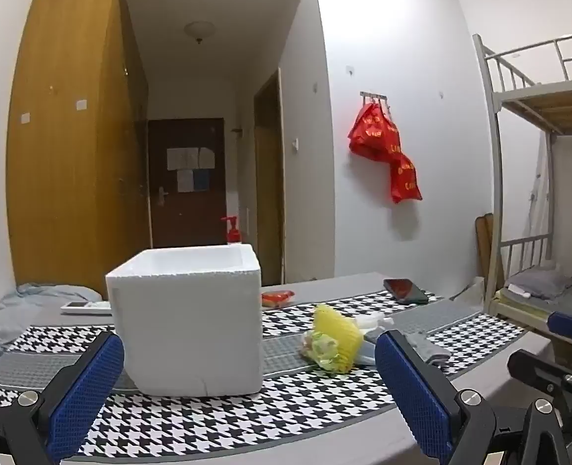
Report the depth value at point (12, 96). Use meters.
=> About 1.070 meters.
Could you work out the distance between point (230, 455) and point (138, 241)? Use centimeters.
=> About 292.8 centimeters.
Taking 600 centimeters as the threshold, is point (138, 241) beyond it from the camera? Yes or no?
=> No.
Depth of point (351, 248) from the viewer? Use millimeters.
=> About 1745 millimeters.
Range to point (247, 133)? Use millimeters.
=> About 3451 millimeters.
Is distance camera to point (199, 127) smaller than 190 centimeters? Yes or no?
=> No.
